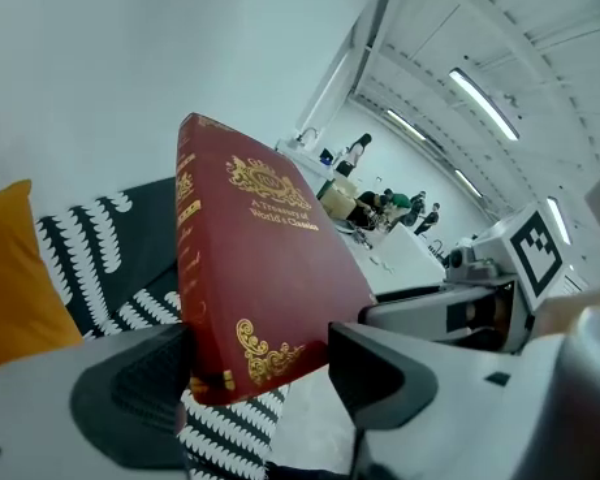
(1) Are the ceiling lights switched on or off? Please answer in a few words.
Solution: Switched on.
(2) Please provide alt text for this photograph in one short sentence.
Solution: A gripper holds a dark red hardback with gold decoration in a bright, white-walled room with people in the background.
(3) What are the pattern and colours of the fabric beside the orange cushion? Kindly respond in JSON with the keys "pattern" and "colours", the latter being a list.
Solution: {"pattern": "jagged, leaf-like stripes", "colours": ["black", "white"]}
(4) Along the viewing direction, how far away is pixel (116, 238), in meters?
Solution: 0.31
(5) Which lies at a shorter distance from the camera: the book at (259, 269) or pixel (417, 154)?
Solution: book at (259, 269)
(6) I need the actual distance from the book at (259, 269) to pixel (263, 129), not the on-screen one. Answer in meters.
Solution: 1.10
